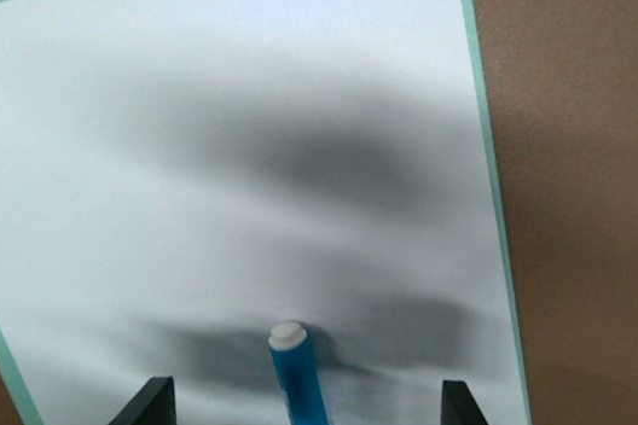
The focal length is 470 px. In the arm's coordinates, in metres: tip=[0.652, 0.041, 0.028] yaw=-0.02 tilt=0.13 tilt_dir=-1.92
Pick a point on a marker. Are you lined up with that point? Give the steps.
Marker: pixel (306, 420)
Going straight down, the gripper lands at: (318, 360)
Error right in the picture ~ -0.005 m
Error up in the picture ~ -0.024 m
Picture right, in the arm's axes = (cos(yaw), sin(yaw)) = (cos(-0.02), sin(-0.02)) = (1.000, -0.020)
Picture up, in the arm's axes = (-sin(yaw), cos(yaw)) = (0.020, 1.000)
Move = error right * picture right + error up * picture up = -0.005 * (1.000, -0.020) + (-0.024) * (0.020, 1.000) = (-0.005, -0.024) m
Target = tip + move = (0.652, 0.041) + (-0.005, -0.024) = (0.647, 0.017) m
Distance to move = sqrt((-0.005)**2 + (-0.024)**2) = 0.025 m
Lined up (within 0.02 m)? 0.025 >= 0.02, so no
